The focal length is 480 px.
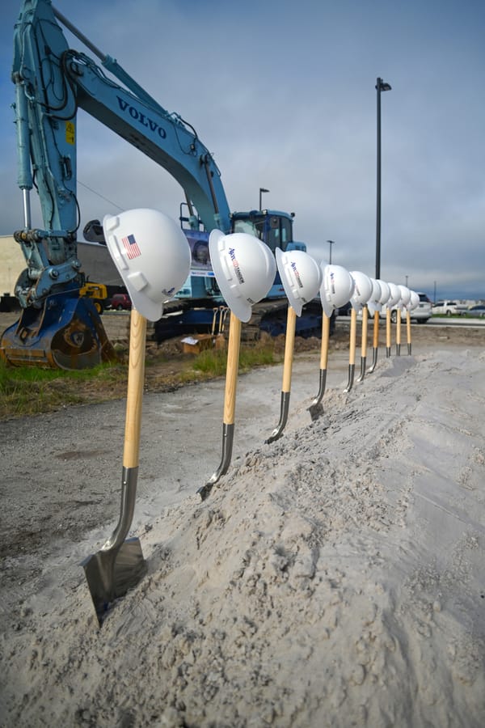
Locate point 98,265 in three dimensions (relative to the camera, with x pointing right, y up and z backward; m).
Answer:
(-9.07, 6.18, -30.03)

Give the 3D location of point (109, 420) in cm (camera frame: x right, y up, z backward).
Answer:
(-155, -66, -558)

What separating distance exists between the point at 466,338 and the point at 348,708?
17.4 metres

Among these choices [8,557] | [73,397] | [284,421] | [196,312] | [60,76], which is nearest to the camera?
[8,557]

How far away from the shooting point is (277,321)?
1355 centimetres

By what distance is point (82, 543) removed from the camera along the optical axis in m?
2.79

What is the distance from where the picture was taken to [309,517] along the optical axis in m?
2.06

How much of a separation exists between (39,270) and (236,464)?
574cm

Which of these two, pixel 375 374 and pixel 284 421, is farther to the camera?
pixel 375 374

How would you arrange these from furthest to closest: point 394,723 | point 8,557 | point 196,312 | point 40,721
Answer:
point 196,312
point 8,557
point 40,721
point 394,723

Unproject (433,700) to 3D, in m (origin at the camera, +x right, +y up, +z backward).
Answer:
(0.53, -0.93, -1.32)

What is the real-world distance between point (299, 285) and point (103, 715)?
325 centimetres

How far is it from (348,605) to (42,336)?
23.4 ft

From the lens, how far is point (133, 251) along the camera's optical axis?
1.99m

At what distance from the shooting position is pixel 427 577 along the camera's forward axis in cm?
173

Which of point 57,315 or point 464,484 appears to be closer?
point 464,484

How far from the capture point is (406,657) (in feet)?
4.66

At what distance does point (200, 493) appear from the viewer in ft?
9.84

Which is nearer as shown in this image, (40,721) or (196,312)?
(40,721)

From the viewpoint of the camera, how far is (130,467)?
7.29 ft

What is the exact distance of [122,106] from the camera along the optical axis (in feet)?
28.6

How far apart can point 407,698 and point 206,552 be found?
0.95 metres

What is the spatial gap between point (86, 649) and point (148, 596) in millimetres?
294
